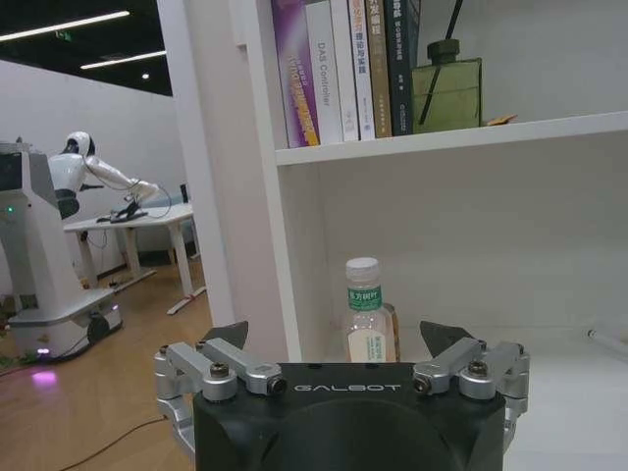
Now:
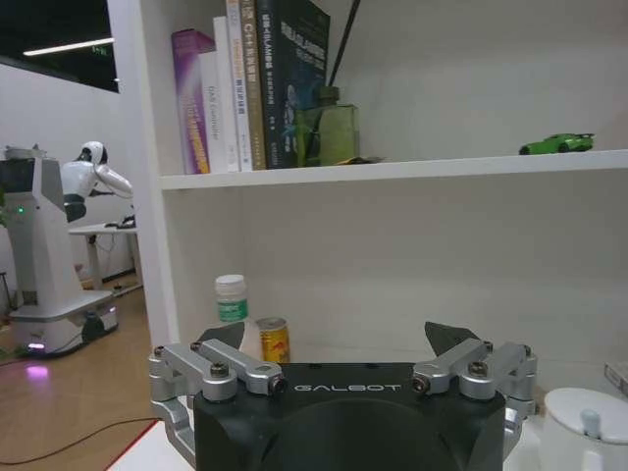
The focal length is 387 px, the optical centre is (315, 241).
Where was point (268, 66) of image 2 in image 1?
[396, 14]
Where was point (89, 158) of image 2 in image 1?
[76, 150]
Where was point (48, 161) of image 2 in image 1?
[35, 155]
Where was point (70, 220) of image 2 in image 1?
[64, 216]
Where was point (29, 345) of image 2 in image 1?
[38, 351]
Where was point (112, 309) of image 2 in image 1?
[115, 307]
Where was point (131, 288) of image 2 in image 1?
[127, 284]
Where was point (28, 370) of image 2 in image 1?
[35, 377]
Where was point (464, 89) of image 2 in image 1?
[578, 40]
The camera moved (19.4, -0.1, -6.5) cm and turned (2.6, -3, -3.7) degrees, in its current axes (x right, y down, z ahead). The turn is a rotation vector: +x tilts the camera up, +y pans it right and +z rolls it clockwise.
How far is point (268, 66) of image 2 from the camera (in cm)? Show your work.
Match in image 1: (396, 14)
Lens distortion: small
With the camera's turn undone = (396, 14) rotated by (-2.6, 3, 3.7) degrees = (429, 40)
Shift in x = 429 − 268 = 161 px
Pixels from centre = 429 − 315 = 114 px
Depth = (focal length × move right − pixels from centre × move ahead) ÷ shift = (387 × 19.4 − 114 × (-6.5)) ÷ 161 = (7507.8 − (-741)) ÷ 161 = 8248.8 ÷ 161 = 51.2 cm
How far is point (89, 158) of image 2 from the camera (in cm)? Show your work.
Match in image 1: (76, 150)
Lens distortion: small
With the camera's turn undone = (76, 150) rotated by (-2.6, 3, 3.7) degrees = (111, 157)
Shift in x = 111 − 89 = 22 px
Pixels from centre = 111 − 315 = -204 px
Depth = (focal length × move right − pixels from centre × move ahead) ÷ shift = (387 × 19.4 − (-204) × (-6.5)) ÷ 22 = (7507.8 − 1326) ÷ 22 = 6181.8 ÷ 22 = 281.0 cm
